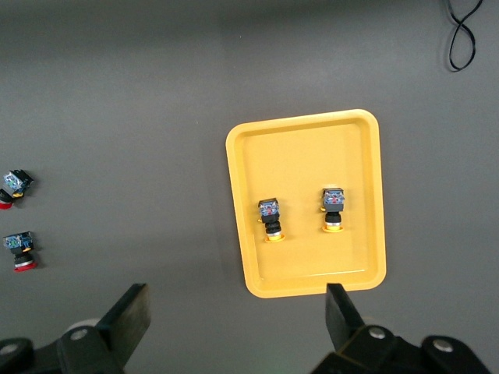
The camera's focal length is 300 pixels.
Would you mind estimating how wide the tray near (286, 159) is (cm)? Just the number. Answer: 26.6
